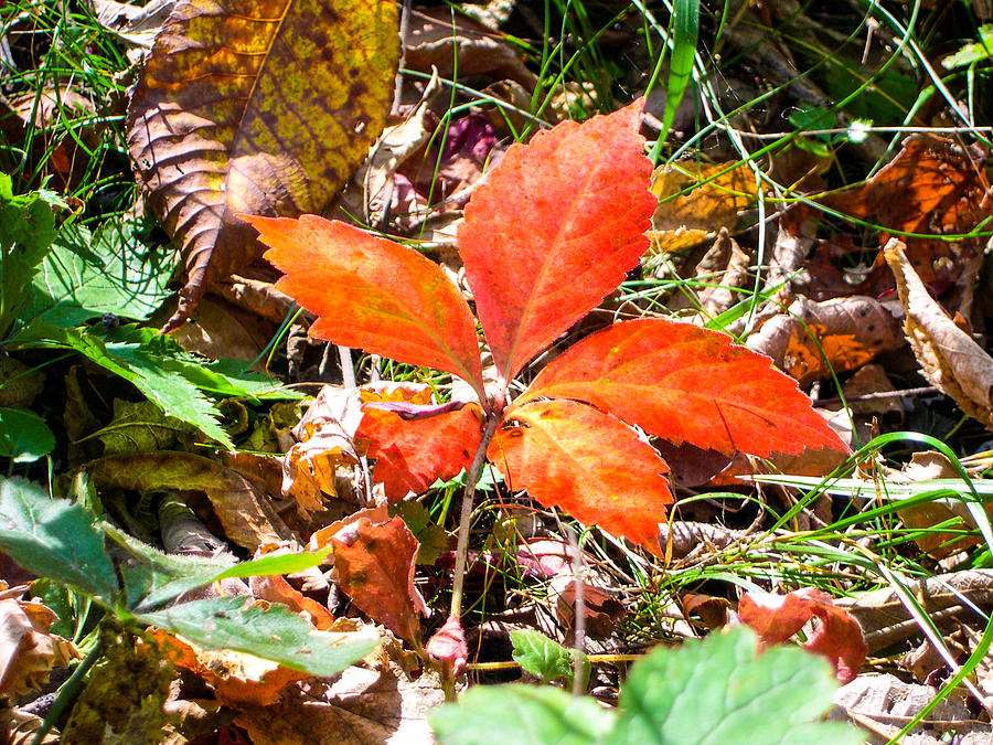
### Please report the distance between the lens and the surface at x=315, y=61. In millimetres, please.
304 mm

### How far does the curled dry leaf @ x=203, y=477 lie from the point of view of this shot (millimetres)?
253 mm

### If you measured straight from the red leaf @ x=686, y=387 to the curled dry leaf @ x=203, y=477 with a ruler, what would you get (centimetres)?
11.1 cm

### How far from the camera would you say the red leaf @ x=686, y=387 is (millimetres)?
217 mm

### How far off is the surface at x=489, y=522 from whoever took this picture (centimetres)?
25.9 cm

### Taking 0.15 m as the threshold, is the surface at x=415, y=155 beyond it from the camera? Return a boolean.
true

